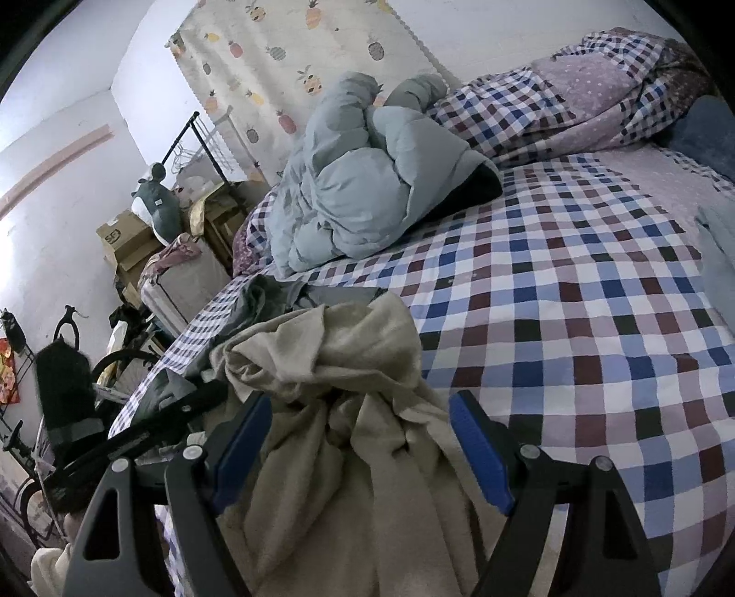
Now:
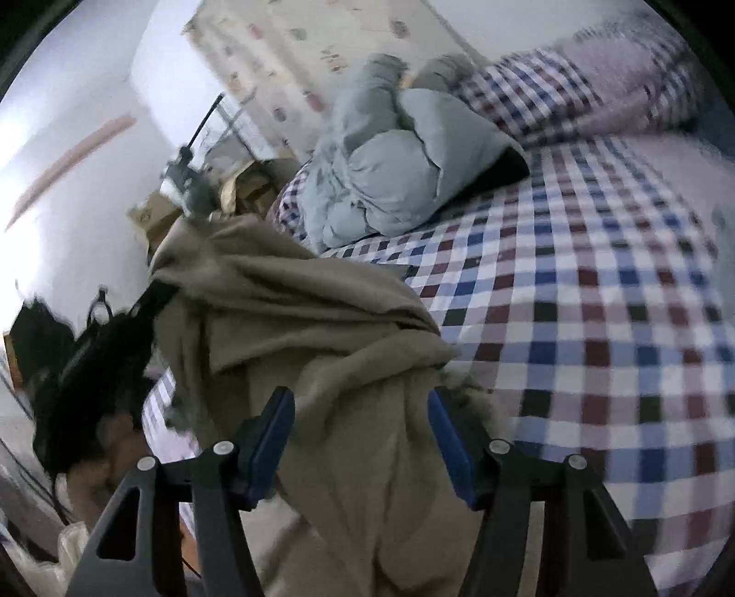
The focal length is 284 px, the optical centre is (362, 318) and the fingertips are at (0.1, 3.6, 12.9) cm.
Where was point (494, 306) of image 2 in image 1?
[471, 327]
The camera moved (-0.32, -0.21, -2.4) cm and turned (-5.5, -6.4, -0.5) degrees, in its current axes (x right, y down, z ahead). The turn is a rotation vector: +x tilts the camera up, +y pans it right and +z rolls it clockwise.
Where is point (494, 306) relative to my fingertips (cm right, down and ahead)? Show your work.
Same point in image 1: (471, 327)
Lens distortion: too large to triangulate
Depth by eye ~ 26.1 cm
Right of the camera ~ 13.3 cm
Down from the camera ~ -1.2 cm
Offset = (right, down, depth) - fingertips = (13.3, -1.2, 26.1) - (0.1, 3.6, 12.9) = (13.2, -4.8, 13.2) cm
Would closing now pinch that exact spot? no
